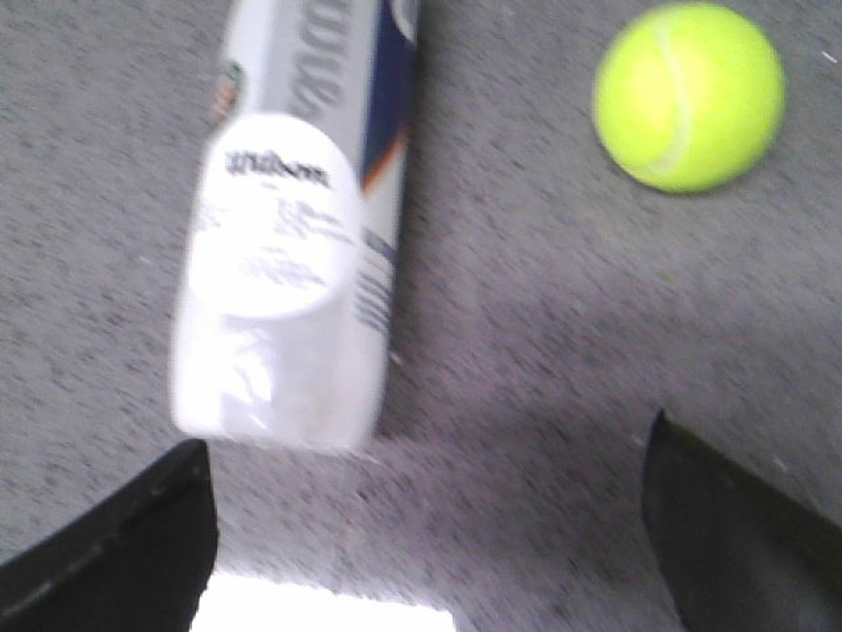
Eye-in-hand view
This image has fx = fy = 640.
Based on the wrist camera, what up or down move of the end effector aligns it with the tennis ball, in inches? Answer: 2.4 in up
Find the depth of the tennis ball. Measure in inches. Answer: 8.9 in
In this wrist-cam shot, is the tennis ball right of the fingers? Reply YES or NO. Answer: YES
